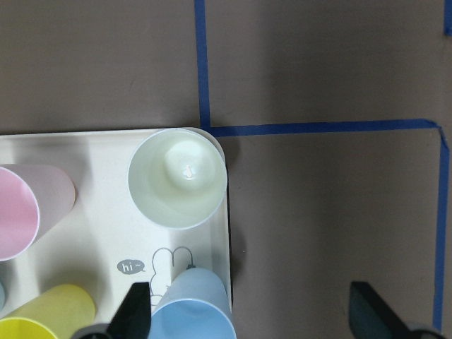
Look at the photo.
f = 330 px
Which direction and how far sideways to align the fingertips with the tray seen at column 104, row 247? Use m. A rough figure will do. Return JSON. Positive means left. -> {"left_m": 0.12}
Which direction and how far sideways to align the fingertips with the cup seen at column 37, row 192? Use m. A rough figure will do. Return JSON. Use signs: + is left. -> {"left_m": 0.15}
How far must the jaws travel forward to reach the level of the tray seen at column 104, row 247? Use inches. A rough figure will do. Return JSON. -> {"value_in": 5}
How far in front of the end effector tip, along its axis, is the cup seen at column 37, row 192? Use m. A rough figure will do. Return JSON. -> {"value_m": 0.07}
